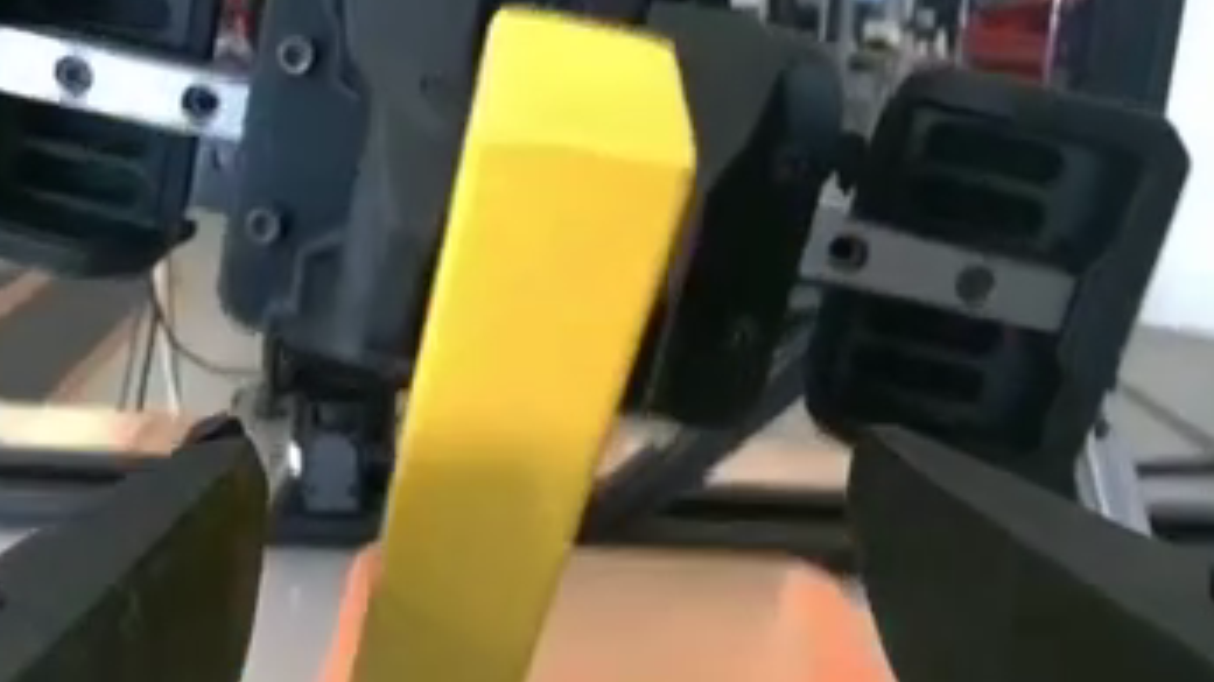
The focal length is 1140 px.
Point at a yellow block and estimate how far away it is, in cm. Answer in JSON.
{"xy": [572, 190], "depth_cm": 8.8}
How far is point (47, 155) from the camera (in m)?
0.18
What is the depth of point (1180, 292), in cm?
387.8
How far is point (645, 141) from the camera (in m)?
0.09
